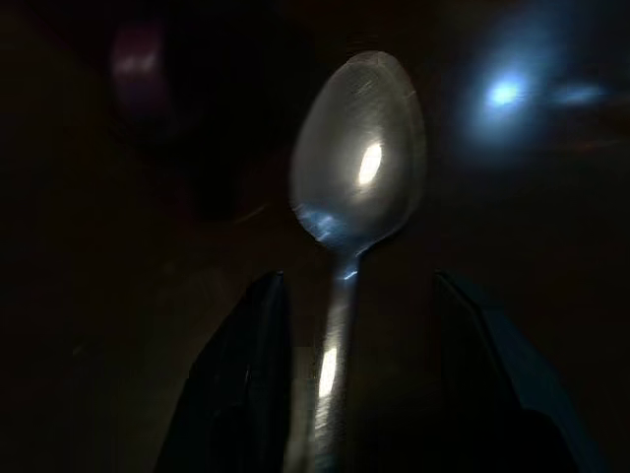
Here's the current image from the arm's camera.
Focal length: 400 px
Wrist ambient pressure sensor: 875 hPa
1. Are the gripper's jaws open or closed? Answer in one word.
Open
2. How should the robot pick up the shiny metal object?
Grip it gently by the handle
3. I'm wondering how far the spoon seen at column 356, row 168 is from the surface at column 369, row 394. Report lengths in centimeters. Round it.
Somewhere around 6 centimeters.
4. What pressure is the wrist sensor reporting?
The wrist sensor is reporting a pressure of 875 hPa.
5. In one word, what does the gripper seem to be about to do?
Grasping
